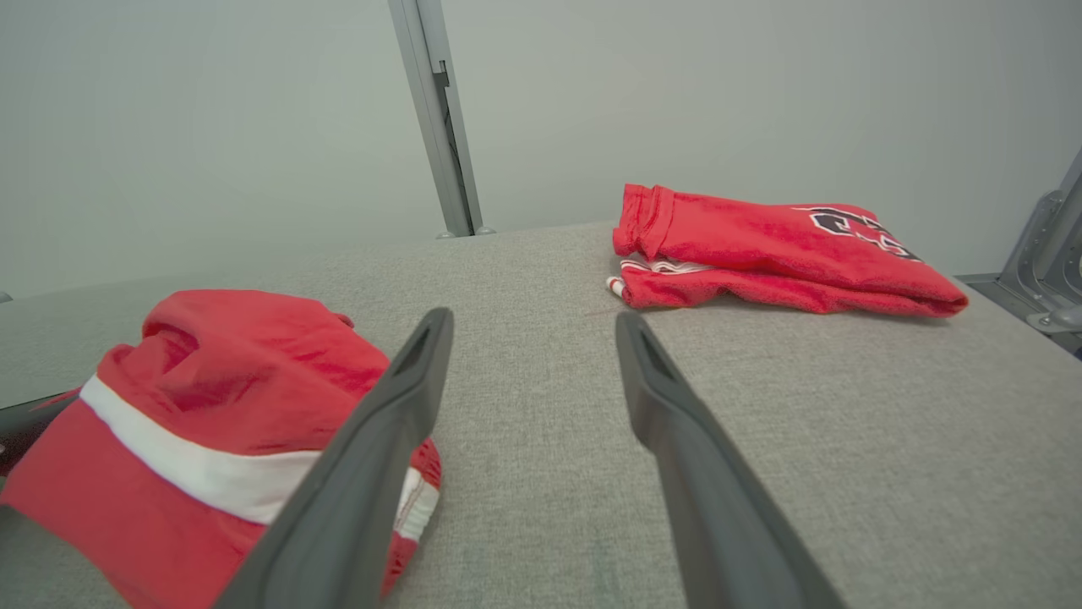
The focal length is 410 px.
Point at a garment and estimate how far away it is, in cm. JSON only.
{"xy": [813, 259], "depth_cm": 26.0}
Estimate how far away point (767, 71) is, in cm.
57.2
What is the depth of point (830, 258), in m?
0.261
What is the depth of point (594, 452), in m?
0.188
